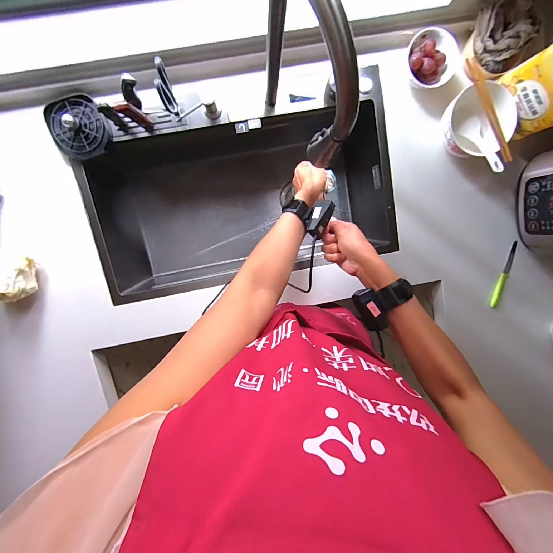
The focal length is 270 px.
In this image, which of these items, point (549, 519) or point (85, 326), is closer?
point (549, 519)

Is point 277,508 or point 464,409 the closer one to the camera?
point 277,508

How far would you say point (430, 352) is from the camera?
40.4 cm

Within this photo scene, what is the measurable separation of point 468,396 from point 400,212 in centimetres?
51.7

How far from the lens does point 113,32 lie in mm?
695

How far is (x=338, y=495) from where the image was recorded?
15.3 cm

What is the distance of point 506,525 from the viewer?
0.550 ft

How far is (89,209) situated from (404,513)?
0.772 meters

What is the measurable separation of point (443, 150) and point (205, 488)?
2.676 ft

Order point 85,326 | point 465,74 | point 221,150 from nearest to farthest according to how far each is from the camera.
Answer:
point 465,74 < point 85,326 < point 221,150

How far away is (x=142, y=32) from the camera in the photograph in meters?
0.719

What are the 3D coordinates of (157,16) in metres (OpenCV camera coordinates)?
(-0.313, -0.683, 0.707)

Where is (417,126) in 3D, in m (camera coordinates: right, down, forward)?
(0.349, -0.370, 0.662)

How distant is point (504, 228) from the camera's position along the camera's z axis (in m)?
0.719

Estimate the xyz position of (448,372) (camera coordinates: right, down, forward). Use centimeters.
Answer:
(24.6, 13.7, 38.5)

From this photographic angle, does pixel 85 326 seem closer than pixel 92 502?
No

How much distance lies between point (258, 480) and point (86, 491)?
0.318 feet

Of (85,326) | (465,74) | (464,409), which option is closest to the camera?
(464,409)

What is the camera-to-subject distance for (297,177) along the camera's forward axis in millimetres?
582

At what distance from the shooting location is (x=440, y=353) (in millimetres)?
395

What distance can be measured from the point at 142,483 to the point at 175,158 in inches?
34.35

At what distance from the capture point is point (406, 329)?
0.426 metres

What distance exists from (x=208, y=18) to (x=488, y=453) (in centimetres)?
105.1
